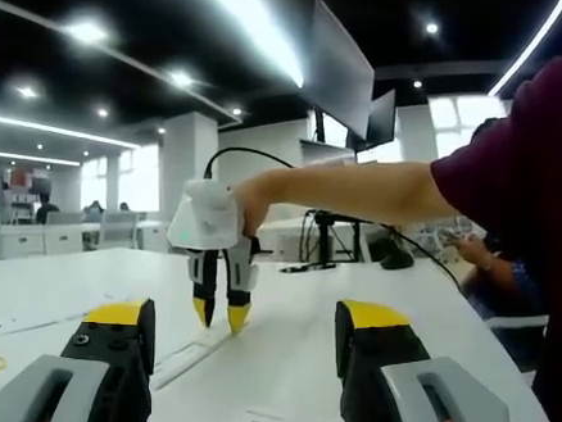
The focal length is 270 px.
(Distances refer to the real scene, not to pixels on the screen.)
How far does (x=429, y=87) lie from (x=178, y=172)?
4.617m

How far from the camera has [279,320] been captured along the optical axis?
41.1cm

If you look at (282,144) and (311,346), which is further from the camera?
(282,144)

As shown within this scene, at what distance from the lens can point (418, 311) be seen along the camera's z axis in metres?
0.395

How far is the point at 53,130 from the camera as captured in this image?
364.0cm

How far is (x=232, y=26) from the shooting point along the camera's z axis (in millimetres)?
2426

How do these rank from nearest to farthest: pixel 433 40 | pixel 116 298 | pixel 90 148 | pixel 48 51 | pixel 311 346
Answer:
pixel 311 346 → pixel 116 298 → pixel 48 51 → pixel 433 40 → pixel 90 148

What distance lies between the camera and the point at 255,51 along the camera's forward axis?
2.946 m

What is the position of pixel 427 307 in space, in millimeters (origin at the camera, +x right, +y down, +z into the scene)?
(260, 168, 402)

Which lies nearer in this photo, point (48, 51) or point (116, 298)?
point (116, 298)

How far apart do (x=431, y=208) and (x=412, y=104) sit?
471.6 centimetres

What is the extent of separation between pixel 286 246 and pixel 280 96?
9.811 ft

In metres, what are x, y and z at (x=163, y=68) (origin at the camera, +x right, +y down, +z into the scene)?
(-1.488, -1.861, 2.951)

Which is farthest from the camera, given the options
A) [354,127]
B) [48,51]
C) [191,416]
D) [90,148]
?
[90,148]

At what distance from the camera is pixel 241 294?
1.095 ft

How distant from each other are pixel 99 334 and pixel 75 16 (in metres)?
3.144

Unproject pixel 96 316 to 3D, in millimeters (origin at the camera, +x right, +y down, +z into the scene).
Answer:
(-68, 42, 80)

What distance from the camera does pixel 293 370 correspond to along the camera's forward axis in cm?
27.5

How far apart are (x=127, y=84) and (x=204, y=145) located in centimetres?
177.7

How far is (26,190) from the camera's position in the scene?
310.7 centimetres

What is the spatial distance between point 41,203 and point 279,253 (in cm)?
384.7

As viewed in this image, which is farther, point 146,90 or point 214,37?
point 146,90

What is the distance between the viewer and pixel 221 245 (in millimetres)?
289
